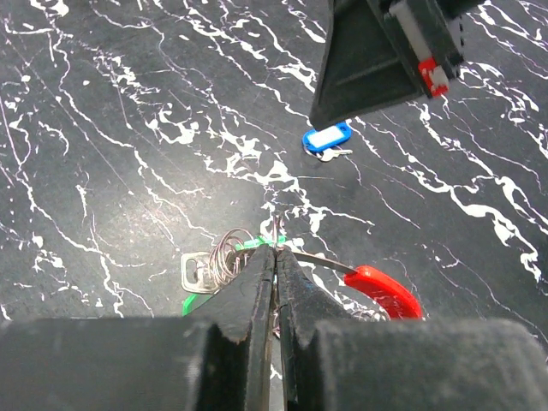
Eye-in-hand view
The camera sees the point at (275, 69) at a depth of 35.7 cm.
In the real scene, the point at (275, 69) and the point at (307, 235) are separated by 17.2 cm, point to point.
The point at (177, 115) is at a depth of 31.9 cm.
In terms of distance to the camera, between the point at (400, 100) and the point at (303, 238) the larger belongs to the point at (303, 238).
Relative to the camera, the point at (314, 36) is deeper than the point at (71, 94) by 7.0 cm.
The point at (307, 235) is at a depth of 28.4 cm.
